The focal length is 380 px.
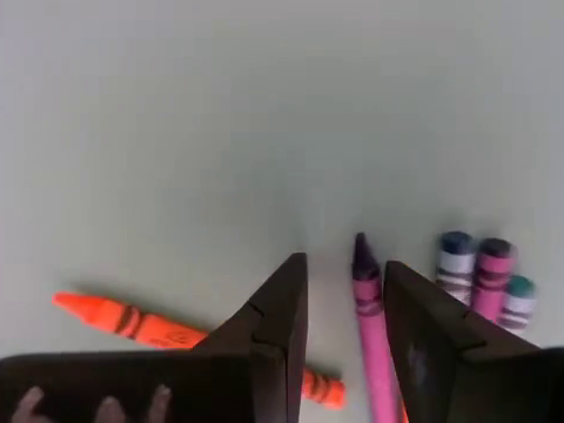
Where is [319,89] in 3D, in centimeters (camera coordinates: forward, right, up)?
(9.6, 0.9, 3.1)

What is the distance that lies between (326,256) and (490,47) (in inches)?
2.74

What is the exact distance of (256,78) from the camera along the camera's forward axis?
0.312 feet

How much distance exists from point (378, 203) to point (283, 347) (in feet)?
0.188

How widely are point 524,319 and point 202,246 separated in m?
0.097

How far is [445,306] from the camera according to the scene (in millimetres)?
73

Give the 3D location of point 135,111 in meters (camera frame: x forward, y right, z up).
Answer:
(0.099, -0.037, 0.025)

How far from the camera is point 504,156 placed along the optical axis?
0.324 feet

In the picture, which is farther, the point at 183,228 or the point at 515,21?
the point at 183,228

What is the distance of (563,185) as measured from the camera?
0.100m

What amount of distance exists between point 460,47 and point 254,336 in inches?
3.23

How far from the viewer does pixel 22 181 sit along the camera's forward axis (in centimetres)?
10.7

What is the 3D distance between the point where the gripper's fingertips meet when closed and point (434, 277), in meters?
0.027

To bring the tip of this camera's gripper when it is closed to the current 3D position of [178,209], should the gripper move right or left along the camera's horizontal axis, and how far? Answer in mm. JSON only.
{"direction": "left", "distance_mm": 48}

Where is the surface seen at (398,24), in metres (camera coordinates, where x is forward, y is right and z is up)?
(0.089, 0.028, 0.045)

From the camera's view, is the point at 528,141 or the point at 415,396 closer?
the point at 415,396

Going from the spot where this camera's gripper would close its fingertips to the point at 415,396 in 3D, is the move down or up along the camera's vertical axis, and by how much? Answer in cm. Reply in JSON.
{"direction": "down", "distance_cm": 1.9}

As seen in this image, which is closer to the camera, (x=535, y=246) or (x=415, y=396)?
(x=415, y=396)

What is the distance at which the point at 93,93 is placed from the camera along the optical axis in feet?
0.321

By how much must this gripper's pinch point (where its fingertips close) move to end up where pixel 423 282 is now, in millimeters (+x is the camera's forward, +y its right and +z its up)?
(-23, 14, 3)

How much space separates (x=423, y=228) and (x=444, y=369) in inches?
2.04

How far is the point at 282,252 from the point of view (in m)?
0.113

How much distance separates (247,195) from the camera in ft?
0.350

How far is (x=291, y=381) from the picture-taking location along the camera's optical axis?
2.85 inches

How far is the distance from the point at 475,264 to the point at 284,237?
0.055m
